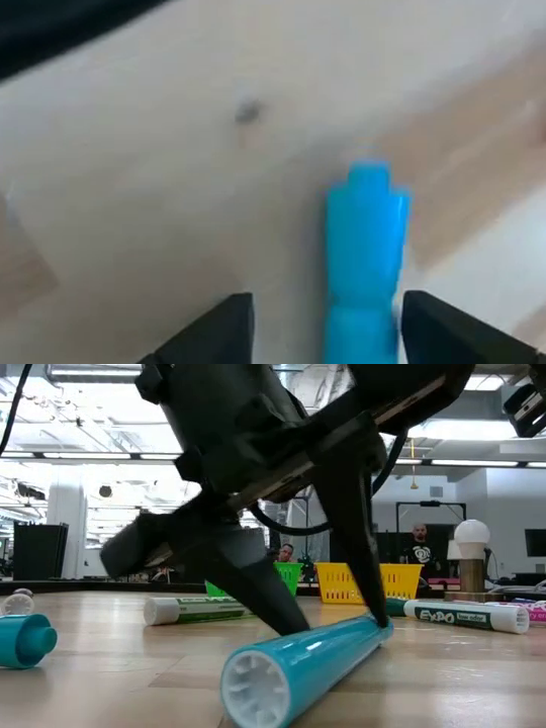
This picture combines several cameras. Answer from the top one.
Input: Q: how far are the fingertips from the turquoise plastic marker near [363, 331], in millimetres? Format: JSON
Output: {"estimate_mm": 15}
